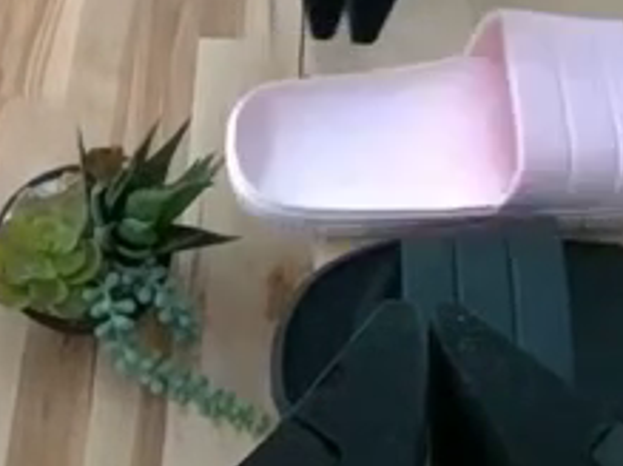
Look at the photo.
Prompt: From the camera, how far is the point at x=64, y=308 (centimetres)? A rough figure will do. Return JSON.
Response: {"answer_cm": 51}

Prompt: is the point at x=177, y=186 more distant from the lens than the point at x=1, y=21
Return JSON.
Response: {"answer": false}

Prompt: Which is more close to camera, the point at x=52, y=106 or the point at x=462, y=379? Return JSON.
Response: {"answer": "point at x=462, y=379"}

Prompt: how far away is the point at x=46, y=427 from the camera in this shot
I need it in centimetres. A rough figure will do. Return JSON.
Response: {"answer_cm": 55}

